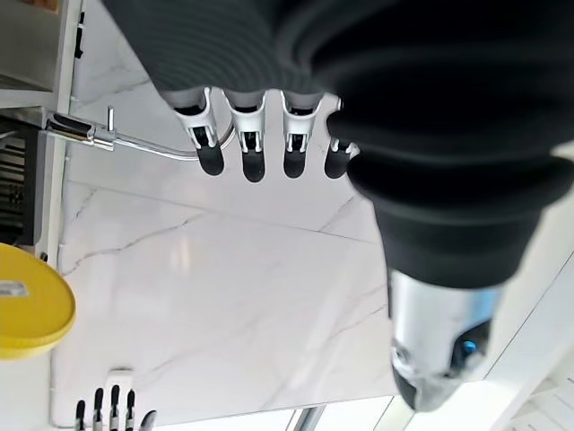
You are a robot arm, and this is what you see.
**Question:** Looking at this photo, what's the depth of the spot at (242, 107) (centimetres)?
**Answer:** I'd estimate 13.2 cm.

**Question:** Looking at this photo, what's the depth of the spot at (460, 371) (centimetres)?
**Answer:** I'd estimate 9.8 cm.

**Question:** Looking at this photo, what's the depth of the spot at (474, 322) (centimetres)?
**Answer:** I'd estimate 8.1 cm.

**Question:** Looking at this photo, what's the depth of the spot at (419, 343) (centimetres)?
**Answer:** I'd estimate 9.3 cm.

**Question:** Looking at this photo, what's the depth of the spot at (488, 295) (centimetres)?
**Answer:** I'd estimate 7.3 cm.

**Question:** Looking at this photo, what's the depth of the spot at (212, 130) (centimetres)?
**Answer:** I'd estimate 12.2 cm.

